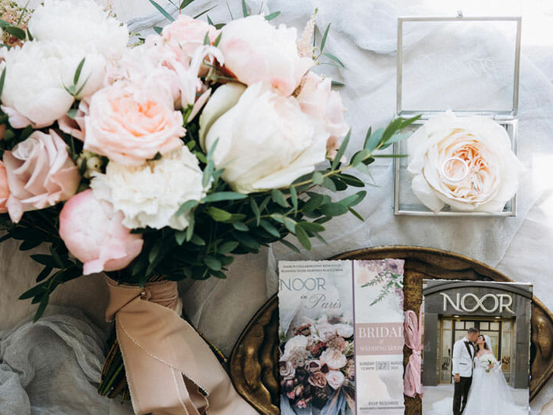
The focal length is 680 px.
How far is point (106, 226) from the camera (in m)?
0.374
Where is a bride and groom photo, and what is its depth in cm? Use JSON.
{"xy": [475, 353], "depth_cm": 50.2}
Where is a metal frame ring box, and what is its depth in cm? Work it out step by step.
Position in the image: (465, 91)
Opposite edges: (420, 215), (474, 18)
Size in pixels = √((474 - 420)² + (215 - 18)²) = 204 px
Real size ≈ 14.6 cm
Depth = focal length · real size / size in pixels = 680 · 14.6 / 204 = 48.7 cm
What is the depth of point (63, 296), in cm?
50.7
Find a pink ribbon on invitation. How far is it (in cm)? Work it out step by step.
Position in the image: (415, 354)
Opposite edges: (412, 311), (413, 395)
Size in pixels = √((413 - 412)² + (395 - 311)²) = 84 px
Real size ≈ 6.3 cm
Depth = focal length · real size / size in pixels = 680 · 6.3 / 84 = 51.0 cm
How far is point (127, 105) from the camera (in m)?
0.372
